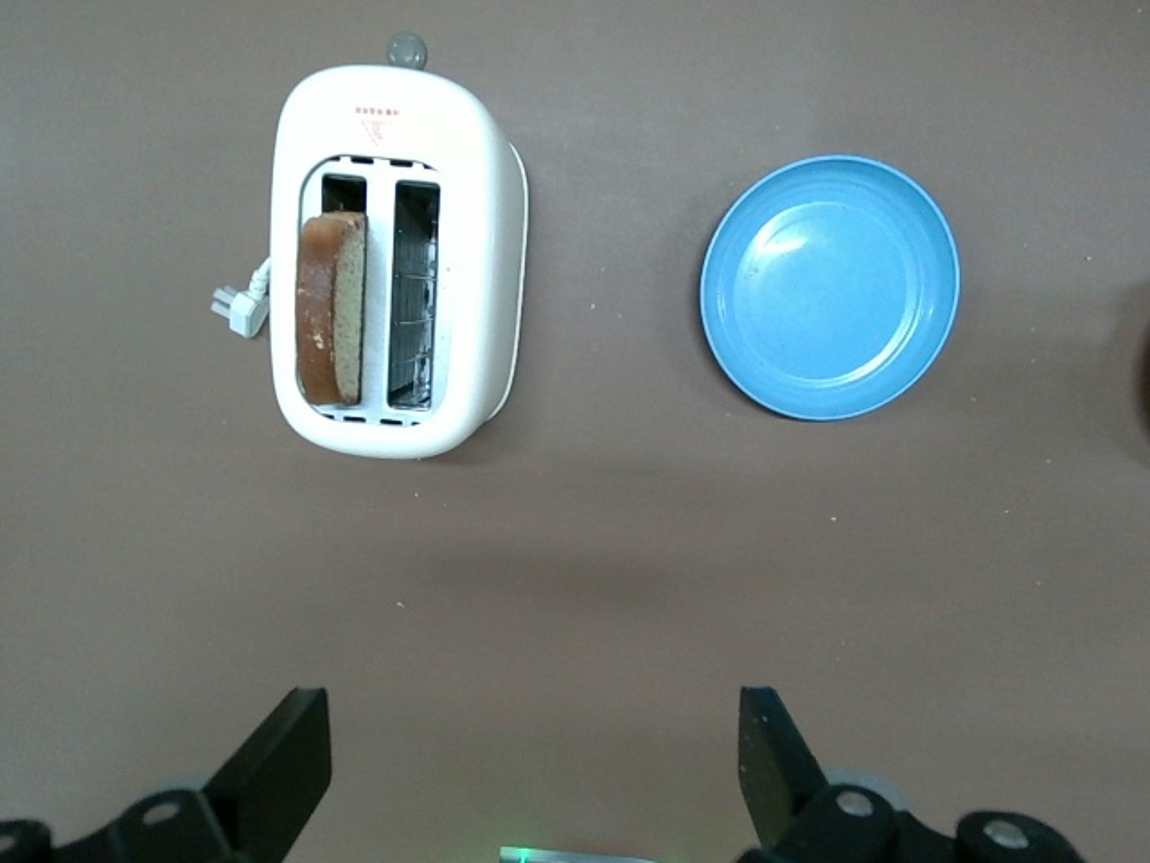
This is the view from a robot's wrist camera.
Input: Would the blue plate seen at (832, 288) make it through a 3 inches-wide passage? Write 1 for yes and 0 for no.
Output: 0
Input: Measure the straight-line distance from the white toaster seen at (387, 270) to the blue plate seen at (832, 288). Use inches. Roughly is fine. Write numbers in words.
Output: Thirteen inches
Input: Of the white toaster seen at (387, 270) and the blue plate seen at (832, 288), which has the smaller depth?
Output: The white toaster
